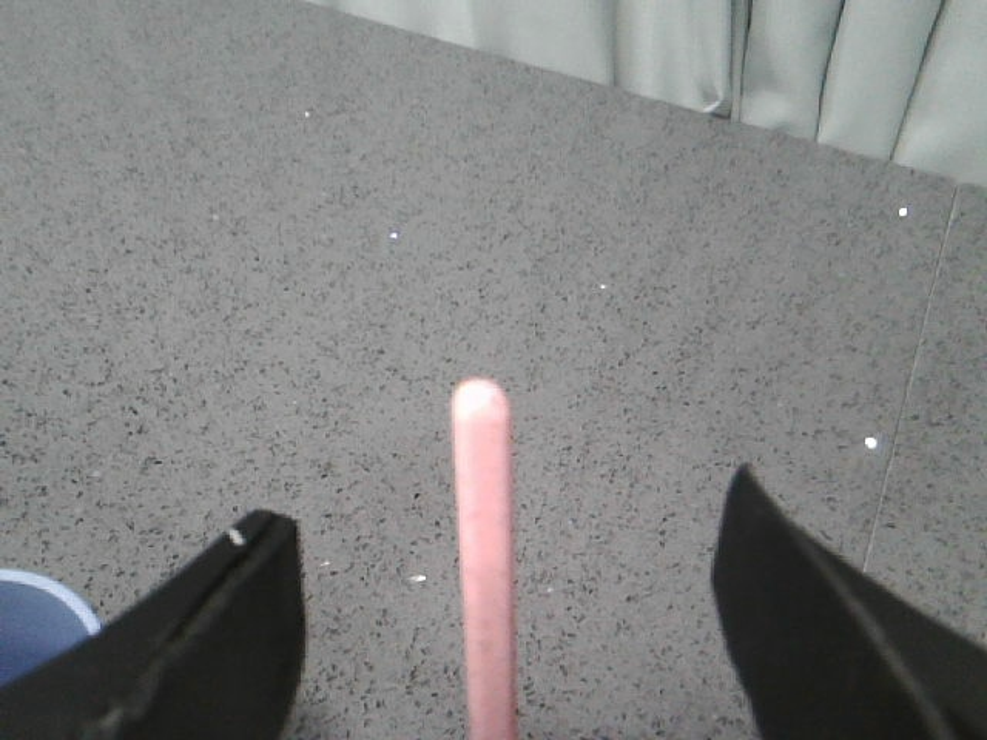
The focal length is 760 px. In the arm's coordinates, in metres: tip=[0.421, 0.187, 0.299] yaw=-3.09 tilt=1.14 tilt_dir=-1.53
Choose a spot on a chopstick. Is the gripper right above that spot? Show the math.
Chopstick: at (480, 538)
Spot straight below the gripper: (508, 560)
Error right in the image ≈ -0.003 m
Error up in the image ≈ -0.004 m
Image right, in the arm's axes = (cos(yaw), sin(yaw)) = (cos(-3.09), sin(-3.09)) = (-0.999, -0.052)
Image up, in the arm's axes = (-sin(yaw), cos(yaw)) = (0.052, -0.999)
Move = error right × image right + error up × image up = -0.003 × (-0.999, -0.052) + (-0.004) × (0.052, -0.999) = (0.003, 0.004) m
New position = tip + move = (0.421, 0.187) + (0.003, 0.004) = (0.424, 0.191) m
Distance to move = √(0.003² + 0.004²) = 0.005 m
Lined up (within 0.02 m)? 0.005 < 0.02, so yes
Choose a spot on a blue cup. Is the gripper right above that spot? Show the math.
Blue cup: at (34, 620)
Spot straight below the gripper: (508, 560)
Error right in the image ≈ -0.118 m
Error up in the image ≈ 0.030 m, ignoring height (the point only appears below the landing spot because of the viewpoint)
Image right, in the arm's axes = (cos(yaw), sin(yaw)) = (cos(-3.09), sin(-3.09)) = (-0.999, -0.052)
Image up, in the arm's axes = (-sin(yaw), cos(yaw)) = (0.052, -0.999)
Move = error right × image right + error up × image up = -0.118 × (-0.999, -0.052) + 0.030 × (0.052, -0.999) = (0.119, -0.024) m
New position = tip + move = (0.421, 0.187) + (0.119, -0.024) = (0.540, 0.163) m
Distance to move = √(0.119² + (-0.024)²) = 0.121 m
Lined up (within 0.02 m)? 0.121 ≥ 0.02, so no
